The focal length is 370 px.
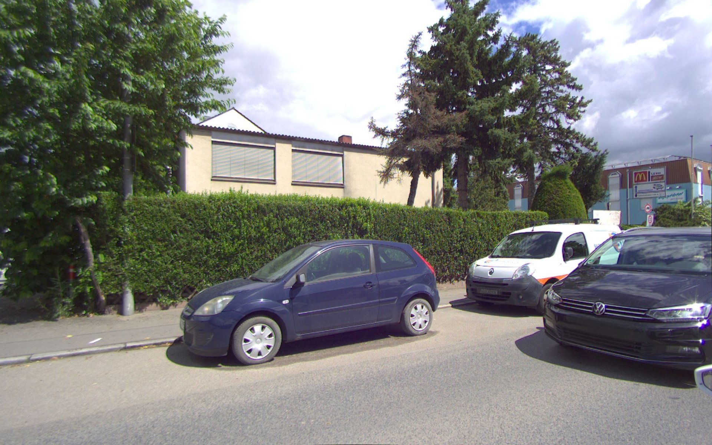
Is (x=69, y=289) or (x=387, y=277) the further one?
(x=69, y=289)

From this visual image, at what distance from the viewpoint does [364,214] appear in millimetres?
9217

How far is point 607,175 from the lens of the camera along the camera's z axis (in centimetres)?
5257

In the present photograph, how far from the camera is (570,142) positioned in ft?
61.4

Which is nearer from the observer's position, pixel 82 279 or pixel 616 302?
pixel 616 302

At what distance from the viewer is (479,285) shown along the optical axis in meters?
7.52

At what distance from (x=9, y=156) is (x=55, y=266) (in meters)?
1.97

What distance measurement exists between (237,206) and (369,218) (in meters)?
3.24

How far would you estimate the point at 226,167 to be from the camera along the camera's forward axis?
1681cm

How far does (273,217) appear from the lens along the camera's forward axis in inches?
317

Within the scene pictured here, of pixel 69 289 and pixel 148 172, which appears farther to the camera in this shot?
pixel 148 172

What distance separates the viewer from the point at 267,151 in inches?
698

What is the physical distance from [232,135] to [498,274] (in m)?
13.8

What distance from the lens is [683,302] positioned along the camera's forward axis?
4.21 meters

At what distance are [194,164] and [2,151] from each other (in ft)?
28.3

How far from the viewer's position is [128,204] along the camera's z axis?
6.66 m

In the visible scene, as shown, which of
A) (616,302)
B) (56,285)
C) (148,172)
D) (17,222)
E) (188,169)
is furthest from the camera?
(188,169)

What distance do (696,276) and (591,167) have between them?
15867 mm

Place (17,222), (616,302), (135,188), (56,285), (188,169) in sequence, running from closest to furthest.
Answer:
(616,302) < (17,222) < (56,285) < (135,188) < (188,169)

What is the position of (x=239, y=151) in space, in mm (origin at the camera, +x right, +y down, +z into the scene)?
(-5570, -3323, 17111)

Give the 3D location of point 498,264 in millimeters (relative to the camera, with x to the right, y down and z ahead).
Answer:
(2817, 762, 7341)

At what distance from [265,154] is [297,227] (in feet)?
34.2

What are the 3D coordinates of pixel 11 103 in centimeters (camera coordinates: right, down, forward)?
(-562, -189, 591)
